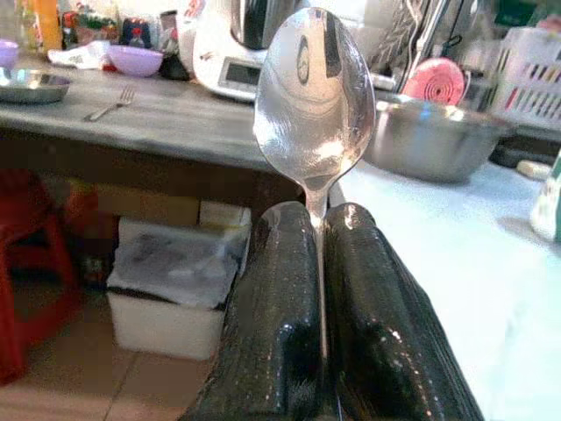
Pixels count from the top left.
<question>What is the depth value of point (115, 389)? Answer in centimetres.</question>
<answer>92 cm</answer>
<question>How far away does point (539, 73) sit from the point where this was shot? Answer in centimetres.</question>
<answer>77 cm</answer>
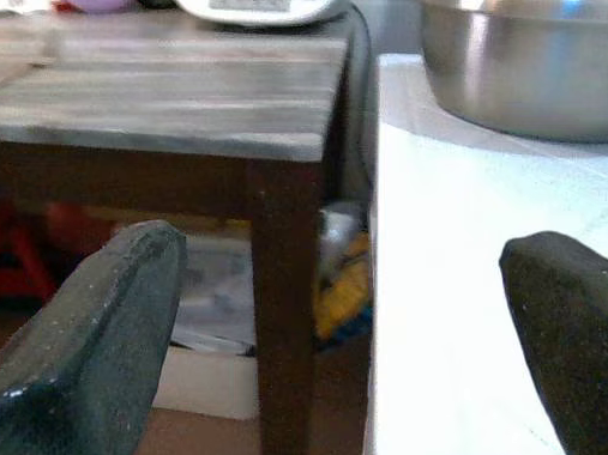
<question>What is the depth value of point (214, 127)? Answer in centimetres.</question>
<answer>40 cm</answer>
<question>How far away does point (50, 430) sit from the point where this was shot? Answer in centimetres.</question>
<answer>6 cm</answer>
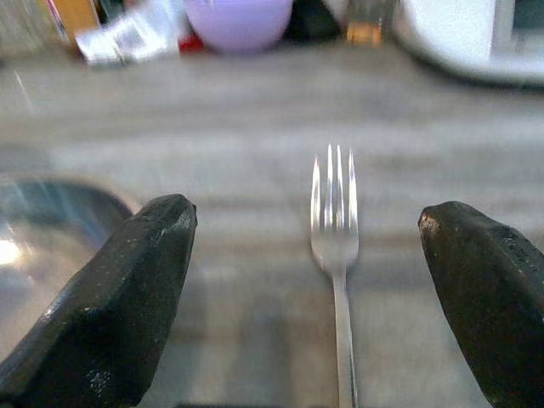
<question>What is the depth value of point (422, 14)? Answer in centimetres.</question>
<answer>31 cm</answer>
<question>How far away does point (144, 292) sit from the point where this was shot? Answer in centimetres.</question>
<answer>7 cm</answer>
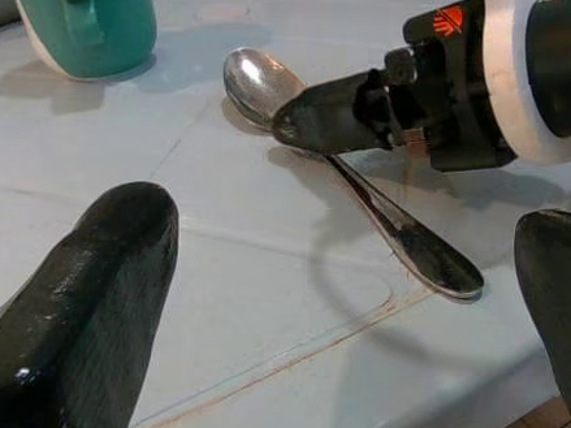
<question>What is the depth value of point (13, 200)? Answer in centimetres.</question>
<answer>23 cm</answer>
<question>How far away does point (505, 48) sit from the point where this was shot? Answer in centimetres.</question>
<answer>15 cm</answer>
